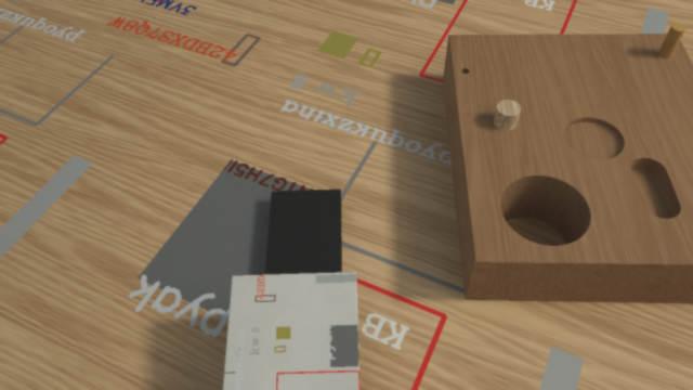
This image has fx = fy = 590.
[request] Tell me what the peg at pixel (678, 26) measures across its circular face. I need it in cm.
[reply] ~1.0 cm
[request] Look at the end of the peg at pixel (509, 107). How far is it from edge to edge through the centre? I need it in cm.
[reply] ~1.6 cm
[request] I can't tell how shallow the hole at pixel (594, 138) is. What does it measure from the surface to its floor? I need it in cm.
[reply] ~0.4 cm
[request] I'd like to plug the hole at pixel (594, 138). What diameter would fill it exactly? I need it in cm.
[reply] ~3.8 cm
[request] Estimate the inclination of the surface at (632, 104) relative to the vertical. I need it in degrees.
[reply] ~90 deg
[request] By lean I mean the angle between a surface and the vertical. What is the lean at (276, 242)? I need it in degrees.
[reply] ~90 deg
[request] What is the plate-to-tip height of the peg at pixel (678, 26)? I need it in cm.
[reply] ~2.4 cm
